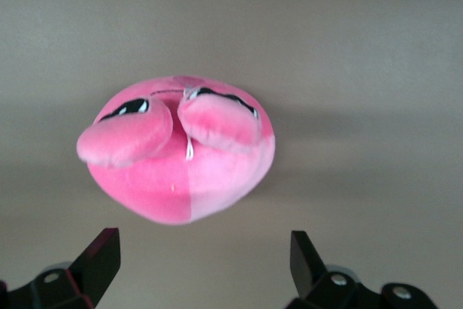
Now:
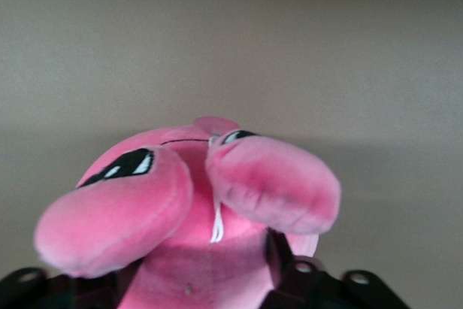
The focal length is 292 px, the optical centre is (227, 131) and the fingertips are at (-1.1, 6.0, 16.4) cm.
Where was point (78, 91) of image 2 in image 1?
[88, 42]
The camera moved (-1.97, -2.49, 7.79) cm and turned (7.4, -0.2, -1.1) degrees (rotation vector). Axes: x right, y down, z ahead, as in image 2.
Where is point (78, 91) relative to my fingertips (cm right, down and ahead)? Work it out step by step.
Same point in image 1: (88, 42)
Lens distortion: small
With the camera's turn undone = (88, 42) rotated by (-7.4, 0.2, 1.1) degrees = (95, 79)
Shift in x = 95 − 78 = 17 px
Pixels from centre = 95 − 227 = -132 px
Depth = (focal length × move right − pixels from centre × move ahead) ÷ shift = (292 × (-1.97) − (-132) × 7.79) ÷ 17 = (-575.24 − (-1028.28)) ÷ 17 = 453.04 ÷ 17 = 26.6 cm
Right of the camera = (x − centre x) × depth ÷ focal length = (78 − 227) × 26.6 ÷ 292 = -13.6 cm
Down from the camera = (y − centre y) × depth ÷ focal length = (91 − 131) × 26.6 ÷ 292 = -3.6 cm
From the fingertips = (right, down, depth) − fingertips = (-13.6, -3.6, 26.6) − (-1.1, 6.0, 16.4) = (-12.5, -9.6, 10.2) cm
Would closing now pinch that exact spot? no
